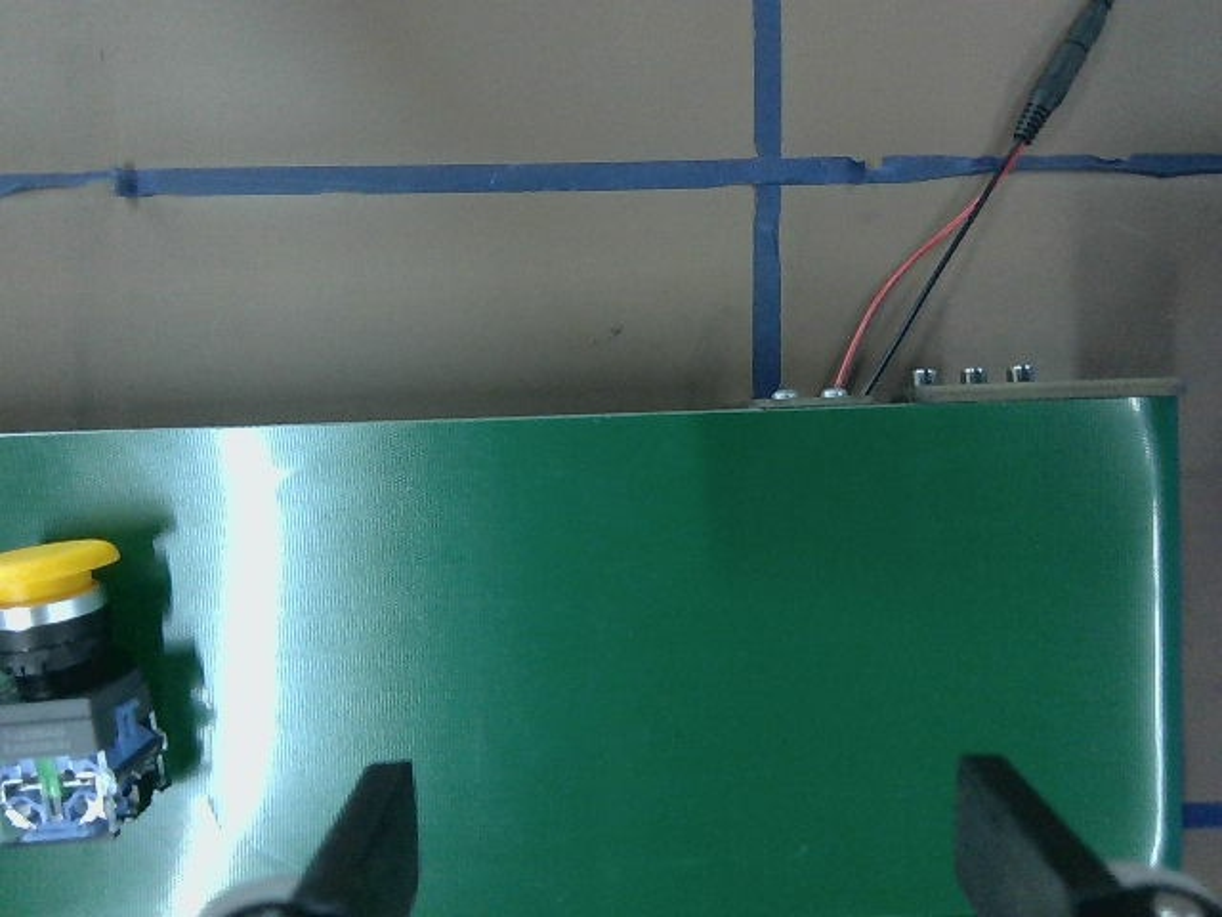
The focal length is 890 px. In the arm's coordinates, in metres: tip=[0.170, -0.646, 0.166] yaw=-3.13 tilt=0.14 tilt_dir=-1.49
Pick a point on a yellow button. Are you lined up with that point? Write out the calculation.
Yellow button: at (52, 658)
Spot straight below the gripper: (660, 665)
Error right in the image: about -0.170 m
Error up in the image: about 0.008 m
Image right, in the arm's axes = (cos(yaw), sin(yaw)) = (cos(-3.13), sin(-3.13)) = (-1.000, -0.012)
Image up, in the arm's axes = (-sin(yaw), cos(yaw)) = (0.012, -1.000)
Move = error right * image right + error up * image up = -0.170 * (-1.000, -0.012) + 0.008 * (0.012, -1.000) = (0.170, -0.006) m
New position = tip + move = (0.170, -0.646) + (0.170, -0.006) = (0.340, -0.652) m
Distance to move = sqrt(0.170^2 + (-0.006)^2) = 0.170 m
Lined up (within 0.02 m)? 0.170 >= 0.02, so no
